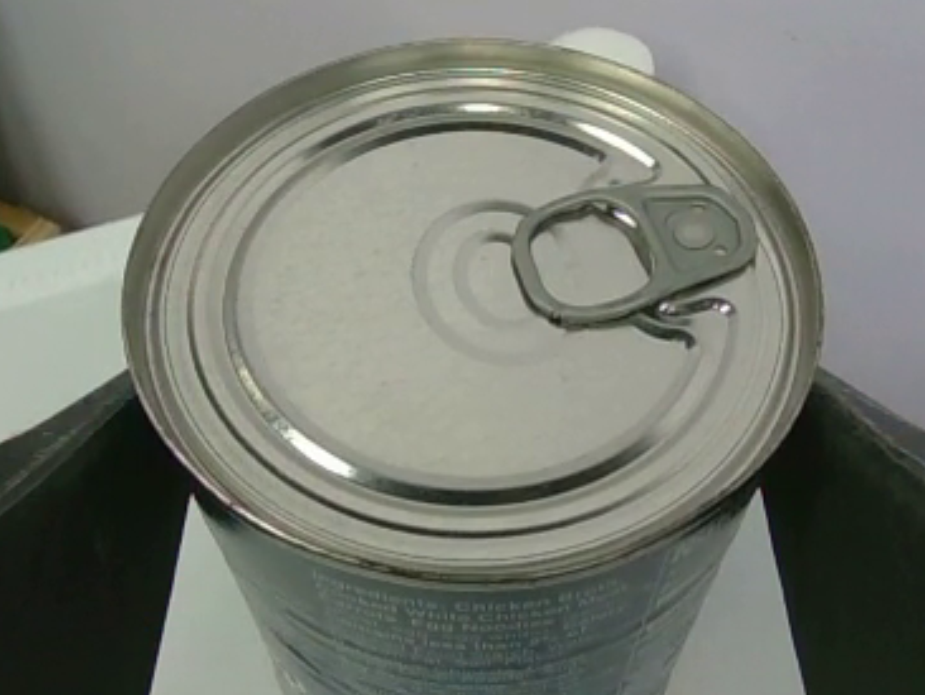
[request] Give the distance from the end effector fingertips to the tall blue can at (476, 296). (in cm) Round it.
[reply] 3 centimetres in a straight line.
